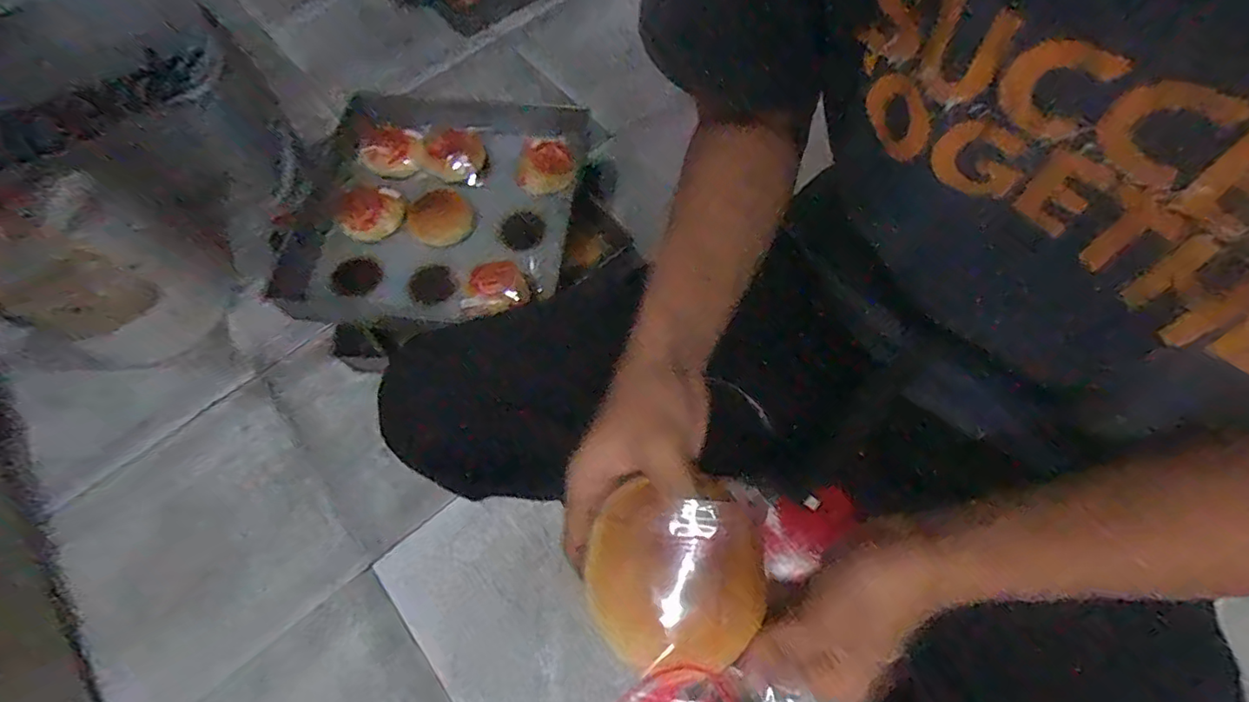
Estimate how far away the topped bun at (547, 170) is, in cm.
94.6
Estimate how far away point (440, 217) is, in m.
0.880
